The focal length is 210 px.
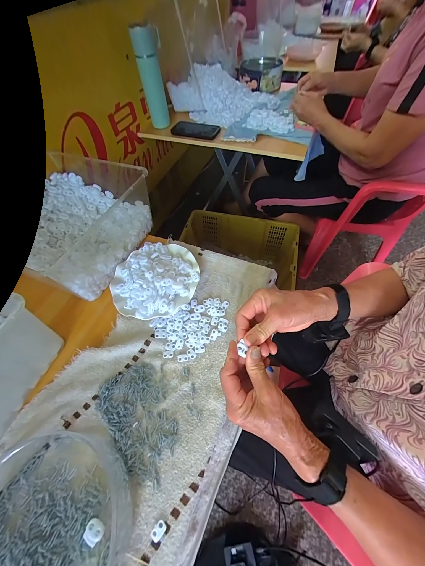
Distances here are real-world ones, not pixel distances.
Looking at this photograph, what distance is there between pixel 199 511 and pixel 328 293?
0.37m

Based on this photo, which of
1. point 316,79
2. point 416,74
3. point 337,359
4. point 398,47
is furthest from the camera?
point 316,79

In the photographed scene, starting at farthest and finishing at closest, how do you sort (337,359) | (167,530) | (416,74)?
(416,74), (337,359), (167,530)

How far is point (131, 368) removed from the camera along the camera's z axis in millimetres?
360

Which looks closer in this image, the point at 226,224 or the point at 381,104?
the point at 381,104

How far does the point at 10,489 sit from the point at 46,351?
183 mm

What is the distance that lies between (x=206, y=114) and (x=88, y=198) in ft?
1.81

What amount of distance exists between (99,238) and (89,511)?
19.64 inches

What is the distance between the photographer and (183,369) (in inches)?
14.04

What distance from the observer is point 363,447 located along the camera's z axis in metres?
0.25

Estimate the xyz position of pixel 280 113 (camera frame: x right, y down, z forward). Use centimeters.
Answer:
(25.2, -62.7, 76.1)

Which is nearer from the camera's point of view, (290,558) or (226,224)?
(290,558)

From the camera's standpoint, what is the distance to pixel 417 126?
1.559ft

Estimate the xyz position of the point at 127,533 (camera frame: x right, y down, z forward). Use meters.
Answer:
(-0.104, 0.309, 0.254)

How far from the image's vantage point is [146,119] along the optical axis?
0.77 metres

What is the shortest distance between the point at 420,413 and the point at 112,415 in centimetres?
39.6

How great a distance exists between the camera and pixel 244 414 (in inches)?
9.43

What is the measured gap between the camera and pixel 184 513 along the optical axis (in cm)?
26.5

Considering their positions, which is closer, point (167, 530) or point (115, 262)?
point (167, 530)

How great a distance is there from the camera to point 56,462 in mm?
293

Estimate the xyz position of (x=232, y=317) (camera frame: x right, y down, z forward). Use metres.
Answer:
(0.039, 0.067, 0.404)

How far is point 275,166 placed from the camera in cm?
99.1

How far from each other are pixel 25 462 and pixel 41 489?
51mm
